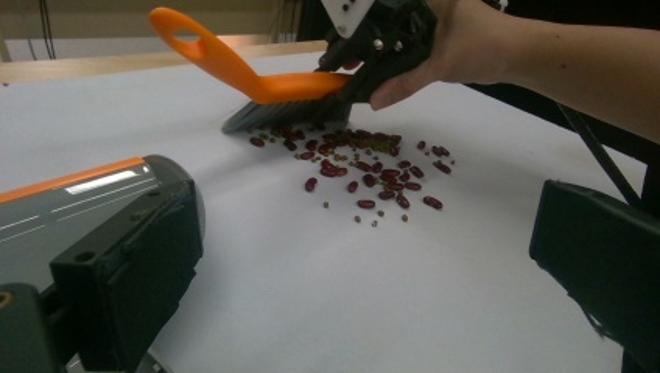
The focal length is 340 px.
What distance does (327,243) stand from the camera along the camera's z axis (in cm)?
23.6

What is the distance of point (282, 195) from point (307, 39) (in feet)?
4.726

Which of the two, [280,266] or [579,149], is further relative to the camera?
[579,149]

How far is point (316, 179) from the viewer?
0.951 ft

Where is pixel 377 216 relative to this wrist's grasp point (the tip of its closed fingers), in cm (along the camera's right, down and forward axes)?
(2.8, 2.2, 15.8)

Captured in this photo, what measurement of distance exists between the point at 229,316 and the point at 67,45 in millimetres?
1515

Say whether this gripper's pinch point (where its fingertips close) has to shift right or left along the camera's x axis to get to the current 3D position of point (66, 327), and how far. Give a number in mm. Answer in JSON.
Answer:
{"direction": "left", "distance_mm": 54}

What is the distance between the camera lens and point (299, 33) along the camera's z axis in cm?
153.3

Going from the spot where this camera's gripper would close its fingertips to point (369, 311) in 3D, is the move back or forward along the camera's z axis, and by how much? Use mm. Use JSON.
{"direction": "forward", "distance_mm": 88}

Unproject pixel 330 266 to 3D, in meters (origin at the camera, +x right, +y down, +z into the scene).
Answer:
(0.000, 0.052, 0.220)

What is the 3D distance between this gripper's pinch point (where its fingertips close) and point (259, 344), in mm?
108

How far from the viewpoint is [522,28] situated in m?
0.284

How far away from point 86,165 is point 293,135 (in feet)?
0.569

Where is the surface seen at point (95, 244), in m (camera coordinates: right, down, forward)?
(-0.042, 0.010, 0.060)

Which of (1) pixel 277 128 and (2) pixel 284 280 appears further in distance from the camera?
(1) pixel 277 128

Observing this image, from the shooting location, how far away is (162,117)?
320 mm

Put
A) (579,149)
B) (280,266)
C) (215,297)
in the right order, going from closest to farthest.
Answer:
(215,297)
(280,266)
(579,149)

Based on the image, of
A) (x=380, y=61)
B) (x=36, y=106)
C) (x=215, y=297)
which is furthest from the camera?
(x=36, y=106)

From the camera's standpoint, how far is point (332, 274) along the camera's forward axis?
21.5 centimetres

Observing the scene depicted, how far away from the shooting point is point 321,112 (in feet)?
1.091

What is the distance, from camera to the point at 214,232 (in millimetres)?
222

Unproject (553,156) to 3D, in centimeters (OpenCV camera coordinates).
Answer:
(29.8, -4.1, 44.8)

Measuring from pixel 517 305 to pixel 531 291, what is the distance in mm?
22

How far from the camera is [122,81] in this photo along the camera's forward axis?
36.2 centimetres

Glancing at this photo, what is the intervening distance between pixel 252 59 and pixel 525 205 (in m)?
0.405

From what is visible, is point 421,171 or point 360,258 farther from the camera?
point 421,171

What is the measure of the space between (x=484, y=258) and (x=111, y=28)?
1556 mm
